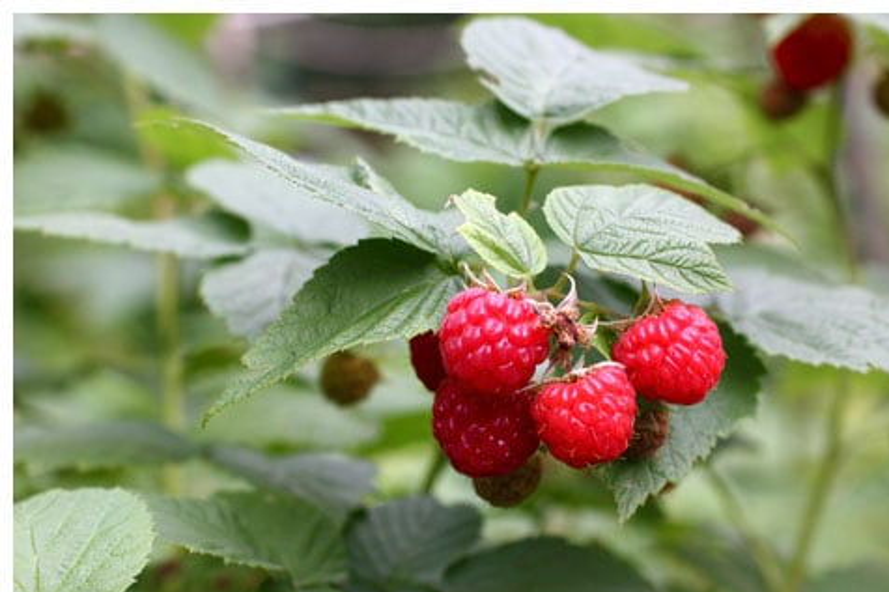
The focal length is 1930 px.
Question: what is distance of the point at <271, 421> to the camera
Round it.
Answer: Around 50 centimeters

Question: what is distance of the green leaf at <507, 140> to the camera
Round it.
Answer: Around 39 centimeters

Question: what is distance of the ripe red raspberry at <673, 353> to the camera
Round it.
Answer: Around 34 centimeters

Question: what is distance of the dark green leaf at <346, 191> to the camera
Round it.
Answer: Around 34 centimeters

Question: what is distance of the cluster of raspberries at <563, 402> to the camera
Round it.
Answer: Around 33 centimeters

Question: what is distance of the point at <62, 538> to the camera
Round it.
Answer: Around 36 centimeters

